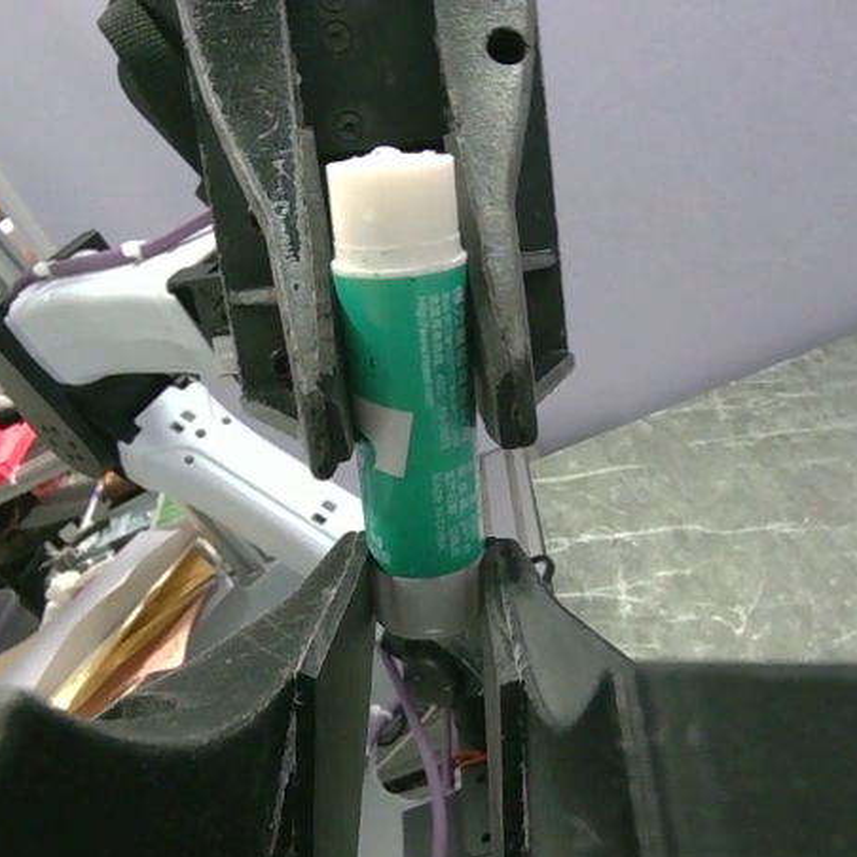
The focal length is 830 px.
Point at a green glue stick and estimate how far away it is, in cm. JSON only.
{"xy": [395, 190], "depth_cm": 10.7}
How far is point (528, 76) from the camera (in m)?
0.147
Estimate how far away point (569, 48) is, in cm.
59.3
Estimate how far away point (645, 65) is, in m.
0.604
